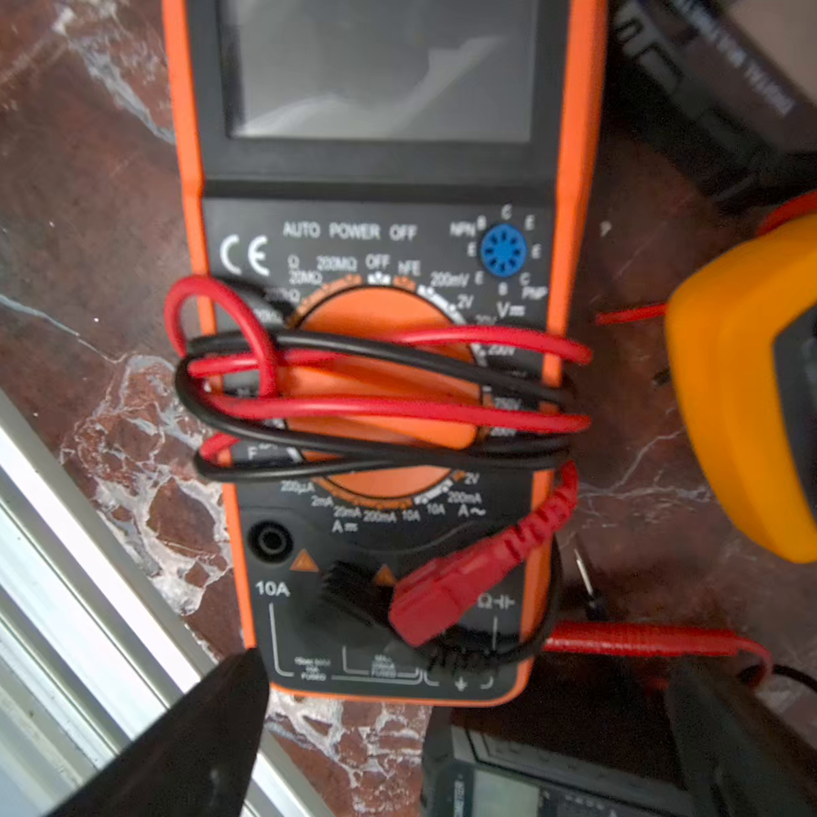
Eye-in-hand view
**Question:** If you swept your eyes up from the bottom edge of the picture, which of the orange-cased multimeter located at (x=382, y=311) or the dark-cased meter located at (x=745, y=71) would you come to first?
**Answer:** The orange-cased multimeter

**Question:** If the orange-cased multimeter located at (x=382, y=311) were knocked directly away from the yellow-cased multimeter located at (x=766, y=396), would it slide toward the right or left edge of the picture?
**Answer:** Left

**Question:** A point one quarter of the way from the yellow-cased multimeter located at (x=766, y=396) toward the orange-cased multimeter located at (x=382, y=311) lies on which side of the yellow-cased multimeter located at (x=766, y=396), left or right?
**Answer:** Left

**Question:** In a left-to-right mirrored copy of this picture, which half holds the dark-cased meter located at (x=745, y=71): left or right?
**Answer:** Left

